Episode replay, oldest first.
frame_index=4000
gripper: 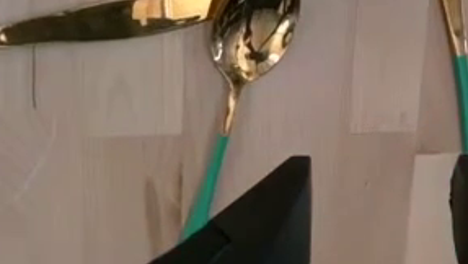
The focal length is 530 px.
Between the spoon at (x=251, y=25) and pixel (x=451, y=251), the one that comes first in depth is the spoon at (x=251, y=25).
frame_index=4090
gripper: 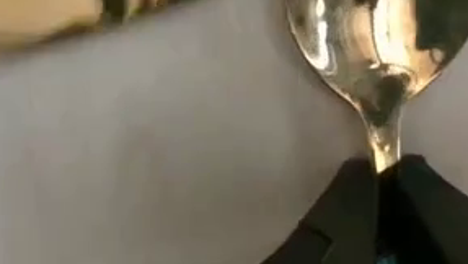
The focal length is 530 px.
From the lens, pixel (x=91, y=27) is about 9.9 cm away.
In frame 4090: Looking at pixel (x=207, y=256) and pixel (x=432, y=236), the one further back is pixel (x=207, y=256).
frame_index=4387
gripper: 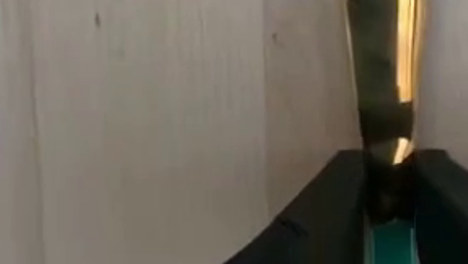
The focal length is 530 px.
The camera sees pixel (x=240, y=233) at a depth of 10.5 cm.
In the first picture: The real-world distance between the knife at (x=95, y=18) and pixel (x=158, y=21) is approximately 2.9 cm.
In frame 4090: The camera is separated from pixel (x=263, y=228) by 10.6 cm.
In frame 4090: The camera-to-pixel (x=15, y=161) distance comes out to 10.5 cm.
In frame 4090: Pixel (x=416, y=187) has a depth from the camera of 8.2 cm.
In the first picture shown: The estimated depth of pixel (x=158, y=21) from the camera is 26.8 cm.
